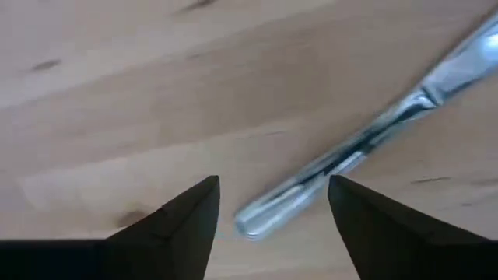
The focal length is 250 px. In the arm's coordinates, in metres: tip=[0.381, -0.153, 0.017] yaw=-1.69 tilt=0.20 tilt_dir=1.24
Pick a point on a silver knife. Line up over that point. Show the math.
Silver knife: pixel (469, 63)
Spot straight below the gripper: (279, 163)
Gap right in the image: about 0.078 m
Gap up in the image: about 0.050 m
Image right, in the arm's axes = (cos(yaw), sin(yaw)) = (cos(-1.69), sin(-1.69)) = (-0.119, -0.993)
Image up, in the arm's axes = (-sin(yaw), cos(yaw)) = (0.993, -0.119)
Move = gap right * image right + gap up * image up = 0.078 * (-0.119, -0.993) + 0.050 * (0.993, -0.119) = (0.040, -0.083) m
Target = tip + move = (0.381, -0.153) + (0.040, -0.083) = (0.421, -0.236) m
Length of the move = sqrt(0.040^2 + (-0.083)^2) = 0.092 m
Lined up before the move (within 0.02 m)? 0.092 >= 0.02, so no
